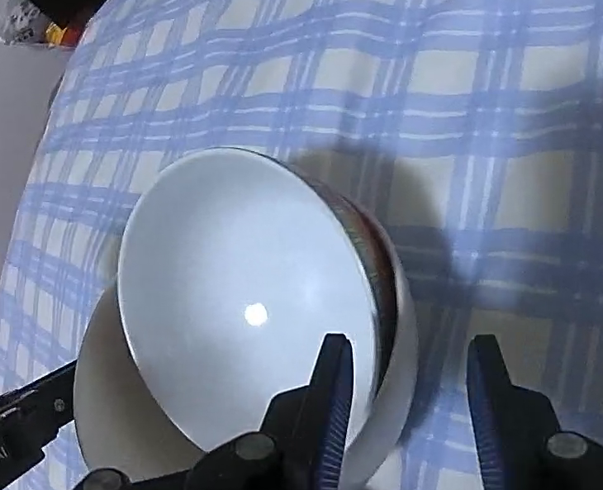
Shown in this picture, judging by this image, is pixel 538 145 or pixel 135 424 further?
pixel 135 424

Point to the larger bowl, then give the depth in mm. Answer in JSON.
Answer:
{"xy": [101, 390], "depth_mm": 189}

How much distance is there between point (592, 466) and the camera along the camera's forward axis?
0.212 feet

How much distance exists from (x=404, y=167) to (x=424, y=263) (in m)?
0.041

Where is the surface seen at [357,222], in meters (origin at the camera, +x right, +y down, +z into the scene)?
(0.017, -0.007, 0.152)

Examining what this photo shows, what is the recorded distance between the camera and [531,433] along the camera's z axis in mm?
80

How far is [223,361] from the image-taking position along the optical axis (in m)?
0.196

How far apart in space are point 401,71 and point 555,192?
0.302ft

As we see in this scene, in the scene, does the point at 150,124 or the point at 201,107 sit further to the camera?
the point at 150,124

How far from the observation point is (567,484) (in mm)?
65

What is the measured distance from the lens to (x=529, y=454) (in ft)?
0.245

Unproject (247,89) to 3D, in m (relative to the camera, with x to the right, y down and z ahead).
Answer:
(-0.031, -0.083, 0.268)

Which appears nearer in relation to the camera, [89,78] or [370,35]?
[370,35]

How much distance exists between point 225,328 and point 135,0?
0.367m

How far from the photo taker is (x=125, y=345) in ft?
0.673

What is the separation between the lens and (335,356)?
0.369 feet

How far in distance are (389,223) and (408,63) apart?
0.242 ft

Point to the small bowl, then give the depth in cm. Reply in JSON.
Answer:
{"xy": [244, 307], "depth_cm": 19.5}

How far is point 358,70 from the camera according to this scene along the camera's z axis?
224 mm
